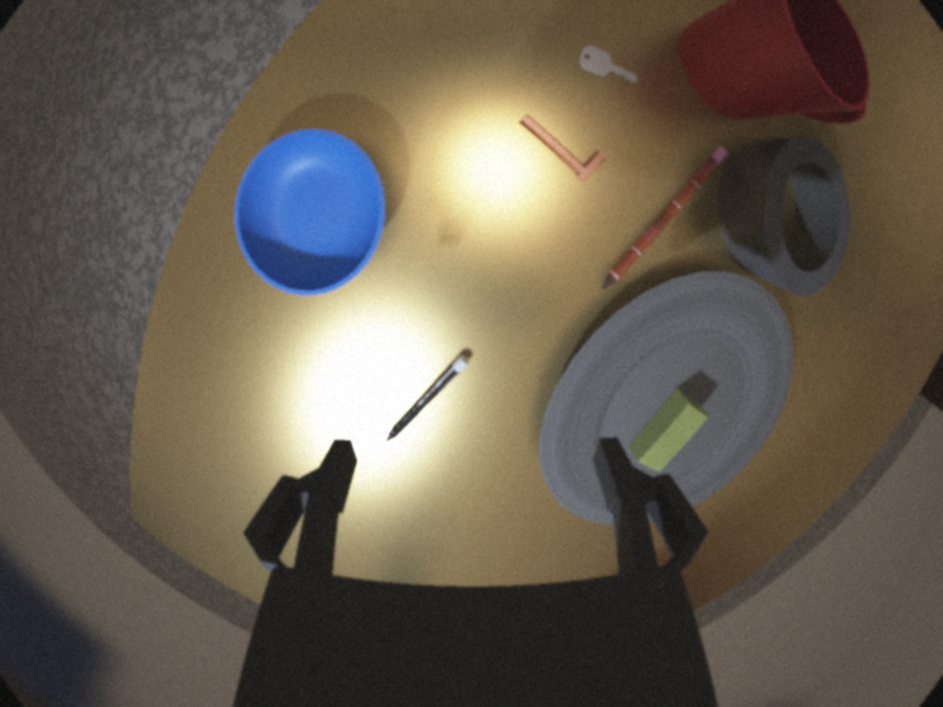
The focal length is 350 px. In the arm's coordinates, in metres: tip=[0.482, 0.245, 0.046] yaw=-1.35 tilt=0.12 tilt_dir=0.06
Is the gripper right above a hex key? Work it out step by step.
Hex key: pixel (562, 150)
Going straight down, the gripper lands at: (472, 356)
Offset right in the picture: about 0.051 m
Offset up in the picture: about 0.133 m
Picture right, in the arm's axes = (cos(yaw), sin(yaw)) = (cos(-1.35), sin(-1.35)) = (0.219, -0.976)
Picture up, in the arm's axes = (-sin(yaw), cos(yaw)) = (0.976, 0.219)
Move = offset right * picture right + offset up * picture up = 0.051 * (0.219, -0.976) + 0.133 * (0.976, 0.219) = (0.141, -0.021) m
Target = tip + move = (0.482, 0.245) + (0.141, -0.021) = (0.623, 0.224) m
Length of the move = sqrt(0.141^2 + (-0.021)^2) = 0.143 m
Lined up (within 0.02 m)? 0.143 >= 0.02, so no
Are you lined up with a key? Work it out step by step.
Key: pixel (601, 64)
Going straight down, the gripper lands at: (472, 356)
Offset right in the picture: about 0.079 m
Offset up in the picture: about 0.195 m
Picture right, in the arm's axes = (cos(yaw), sin(yaw)) = (cos(-1.35), sin(-1.35)) = (0.219, -0.976)
Picture up, in the arm's axes = (-sin(yaw), cos(yaw)) = (0.976, 0.219)
Move = offset right * picture right + offset up * picture up = 0.079 * (0.219, -0.976) + 0.195 * (0.976, 0.219) = (0.208, -0.034) m
Target = tip + move = (0.482, 0.245) + (0.208, -0.034) = (0.690, 0.211) m
Length of the move = sqrt(0.208^2 + (-0.034)^2) = 0.211 m
Lined up (within 0.02 m)? 0.211 >= 0.02, so no
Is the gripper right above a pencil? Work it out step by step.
Pencil: pixel (428, 396)
Going straight down, the gripper lands at: (472, 356)
Offset right in the picture: about -0.032 m
Offset up in the picture: about -0.027 m
Picture right, in the arm's axes = (cos(yaw), sin(yaw)) = (cos(-1.35), sin(-1.35)) = (0.219, -0.976)
Picture up, in the arm's axes = (-sin(yaw), cos(yaw)) = (0.976, 0.219)
Move = offset right * picture right + offset up * picture up = -0.032 * (0.219, -0.976) + (-0.027) * (0.976, 0.219) = (-0.033, 0.025) m
Target = tip + move = (0.482, 0.245) + (-0.033, 0.025) = (0.449, 0.270) m
Length of the move = sqrt((-0.033)^2 + 0.025^2) = 0.041 m
Lined up (within 0.02 m)? 0.041 >= 0.02, so no
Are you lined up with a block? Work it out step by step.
Block: pixel (668, 430)
Going straight down, the gripper lands at: (472, 356)
Offset right in the picture: about 0.147 m
Offset up in the picture: about -0.052 m
Picture right, in the arm's axes = (cos(yaw), sin(yaw)) = (cos(-1.35), sin(-1.35)) = (0.219, -0.976)
Picture up, in the arm's axes = (-sin(yaw), cos(yaw)) = (0.976, 0.219)
Move = offset right * picture right + offset up * picture up = 0.147 * (0.219, -0.976) + (-0.052) * (0.976, 0.219) = (-0.019, -0.155) m
Target = tip + move = (0.482, 0.245) + (-0.019, -0.155) = (0.463, 0.090) m
Length of the move = sqrt((-0.019)^2 + (-0.155)^2) = 0.156 m
Lined up (within 0.02 m)? 0.156 >= 0.02, so no
